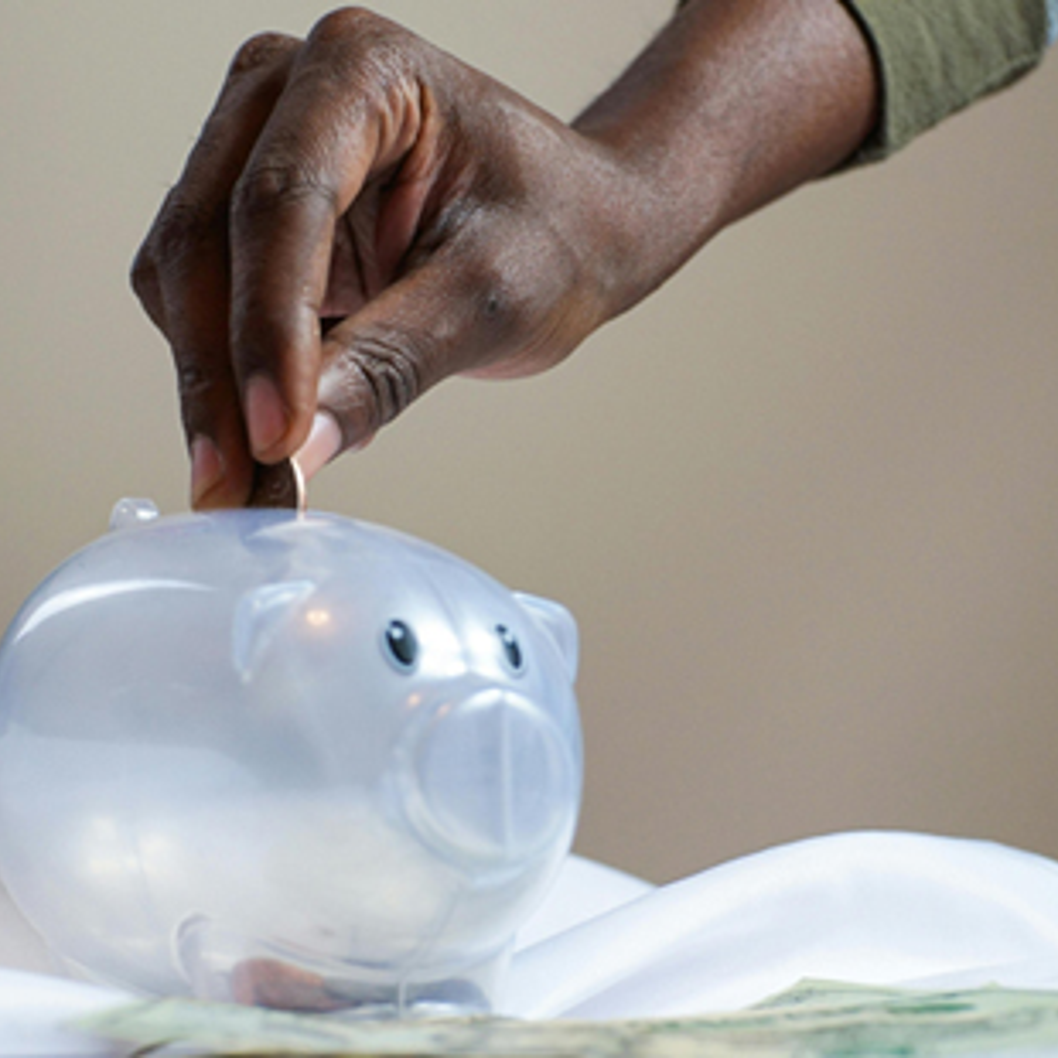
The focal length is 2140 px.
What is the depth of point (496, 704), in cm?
40.8
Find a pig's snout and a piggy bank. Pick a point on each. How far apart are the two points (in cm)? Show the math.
Pig's snout: pixel (489, 779), depth ≈ 40.4 cm
Piggy bank: pixel (281, 762), depth ≈ 39.5 cm
Offset across the image ≈ 3.8 cm
Depth offset = 40.4 − 39.5 = 0.9 cm
Distance = √(offset across the image² + depth offset²) = √(3.8² + 0.9²) = 3.9 cm
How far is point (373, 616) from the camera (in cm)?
41.4
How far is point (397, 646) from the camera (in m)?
0.41
